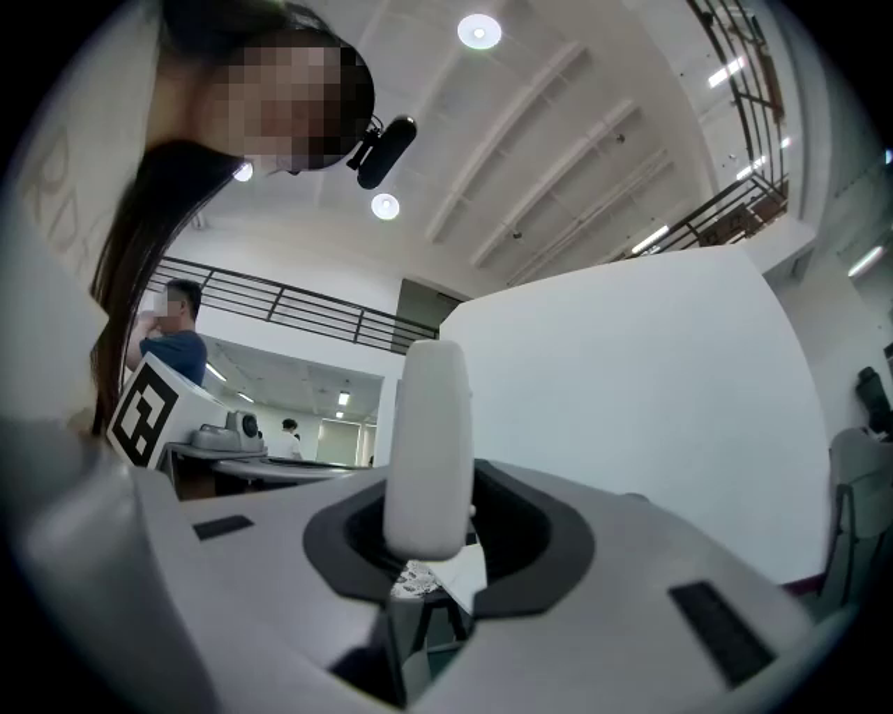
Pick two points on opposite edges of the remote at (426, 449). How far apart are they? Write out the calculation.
Actual span ≈ 3.0 cm
Edge pixels: (391, 447), (472, 453)
Apparent span = √((472 − 391)² + (453 − 447)²) = 81 px
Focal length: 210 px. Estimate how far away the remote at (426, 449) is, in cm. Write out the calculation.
Distance from the camera = focal length × actual span / apparent span = 210 × 3.0 / 81 = 7.8 cm
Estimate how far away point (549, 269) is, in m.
5.033
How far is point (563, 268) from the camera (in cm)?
494.5
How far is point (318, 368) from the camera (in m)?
3.088
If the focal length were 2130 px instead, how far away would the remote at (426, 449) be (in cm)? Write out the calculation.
Distance from the camera = focal length × actual span / apparent span = 2130 × 3.0 / 81 = 78.9 cm
